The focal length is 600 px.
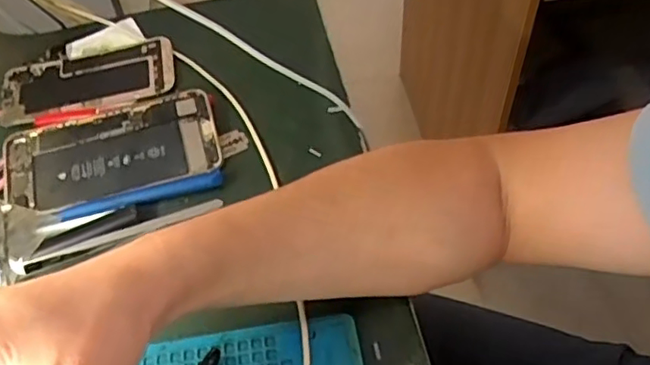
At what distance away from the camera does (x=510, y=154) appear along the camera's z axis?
359 mm

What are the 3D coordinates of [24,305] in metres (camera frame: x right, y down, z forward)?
(-0.113, 0.046, 0.220)

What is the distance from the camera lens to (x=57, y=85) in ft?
1.635

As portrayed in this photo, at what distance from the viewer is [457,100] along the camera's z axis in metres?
1.358

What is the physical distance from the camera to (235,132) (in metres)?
0.451

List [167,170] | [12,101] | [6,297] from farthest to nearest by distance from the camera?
1. [12,101]
2. [167,170]
3. [6,297]

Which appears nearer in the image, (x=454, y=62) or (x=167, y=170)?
(x=167, y=170)

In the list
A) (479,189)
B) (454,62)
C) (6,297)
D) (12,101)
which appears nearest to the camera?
(6,297)

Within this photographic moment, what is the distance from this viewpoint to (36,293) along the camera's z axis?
0.738 ft

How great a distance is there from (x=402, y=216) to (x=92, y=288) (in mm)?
164

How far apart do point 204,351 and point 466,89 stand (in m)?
1.102

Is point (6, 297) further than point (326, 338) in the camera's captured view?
No

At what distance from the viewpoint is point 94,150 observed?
1.435 ft

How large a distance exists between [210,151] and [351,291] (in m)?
0.165

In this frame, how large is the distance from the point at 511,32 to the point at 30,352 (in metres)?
1.110

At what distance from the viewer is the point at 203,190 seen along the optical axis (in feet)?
1.352

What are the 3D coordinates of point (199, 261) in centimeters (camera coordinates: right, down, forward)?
(-5.7, 3.6, 26.7)

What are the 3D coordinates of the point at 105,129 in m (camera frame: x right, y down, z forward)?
(-0.166, -0.040, 0.446)

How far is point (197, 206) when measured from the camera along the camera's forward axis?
41.2 centimetres

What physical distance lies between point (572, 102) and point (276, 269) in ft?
3.564

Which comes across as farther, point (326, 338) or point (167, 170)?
point (167, 170)

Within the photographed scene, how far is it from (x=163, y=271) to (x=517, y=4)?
97.0cm

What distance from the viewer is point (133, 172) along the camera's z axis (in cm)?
42.9
